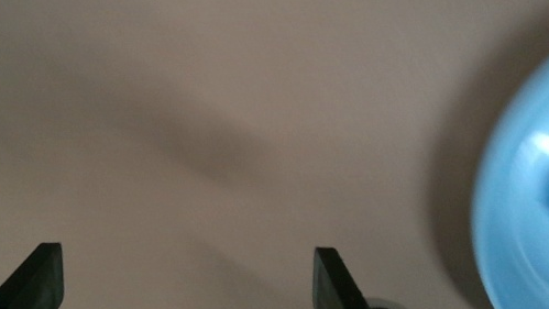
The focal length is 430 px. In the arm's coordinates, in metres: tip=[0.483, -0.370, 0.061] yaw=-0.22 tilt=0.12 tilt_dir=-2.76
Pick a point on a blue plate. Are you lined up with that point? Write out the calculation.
Blue plate: pixel (518, 199)
Spot straight below the gripper: (208, 201)
Offset right in the image: about 0.151 m
Offset up in the image: about 0.009 m
Image right, in the arm's axes = (cos(yaw), sin(yaw)) = (cos(-0.22), sin(-0.22)) = (0.976, -0.218)
Image up, in the arm's axes = (-sin(yaw), cos(yaw)) = (0.218, 0.976)
Move = offset right * image right + offset up * image up = 0.151 * (0.976, -0.218) + 0.009 * (0.218, 0.976) = (0.149, -0.024) m
Target = tip + move = (0.483, -0.370) + (0.149, -0.024) = (0.632, -0.394) m
Length of the move = sqrt(0.149^2 + (-0.024)^2) = 0.151 m
Lined up (within 0.02 m)? 0.151 >= 0.02, so no
